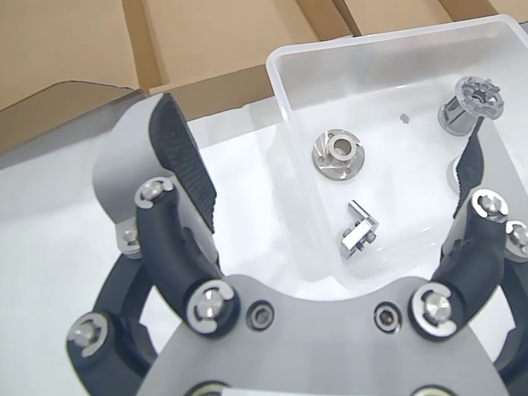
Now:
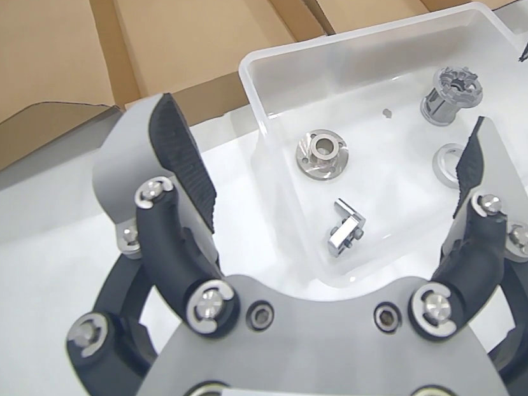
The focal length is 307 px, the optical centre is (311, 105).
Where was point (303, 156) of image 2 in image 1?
[319, 155]
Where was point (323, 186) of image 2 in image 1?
[338, 186]
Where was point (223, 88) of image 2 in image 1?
[244, 81]
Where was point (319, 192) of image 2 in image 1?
[333, 192]
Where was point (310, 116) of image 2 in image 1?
[328, 115]
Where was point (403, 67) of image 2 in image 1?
[424, 73]
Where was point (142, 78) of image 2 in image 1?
[164, 65]
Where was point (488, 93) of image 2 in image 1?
[509, 107]
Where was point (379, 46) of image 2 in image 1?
[404, 50]
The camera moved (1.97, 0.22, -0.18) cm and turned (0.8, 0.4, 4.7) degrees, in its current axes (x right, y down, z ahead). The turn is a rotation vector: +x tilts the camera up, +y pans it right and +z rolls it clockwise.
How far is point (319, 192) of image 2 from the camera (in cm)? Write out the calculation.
In image 1: (333, 192)
Lens distortion: small
With the camera's turn undone = (333, 192) rotated by (-0.8, -0.4, -4.7) degrees = (338, 195)
Shift in x = 338 − 319 = 19 px
Pixels from centre = 338 − 311 = 27 px
Depth = (focal length × move right − pixels from centre × move ahead) / shift = (307 × 1.97 − 27 × (-0.18)) / 19 = (604.79 − (-4.86)) / 19 = 609.65 / 19 = 32.1 cm
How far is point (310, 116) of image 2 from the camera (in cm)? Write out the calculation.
In image 1: (328, 115)
Lens distortion: small
With the camera's turn undone = (328, 115) rotated by (-0.8, -0.4, -4.7) degrees = (327, 118)
Shift in x = 327 − 310 = 17 px
Pixels from centre = 327 − 311 = 16 px
Depth = (focal length × move right − pixels from centre × move ahead) / shift = (307 × 1.97 − 16 × (-0.18)) / 17 = (604.79 − (-2.88)) / 17 = 607.67 / 17 = 35.7 cm
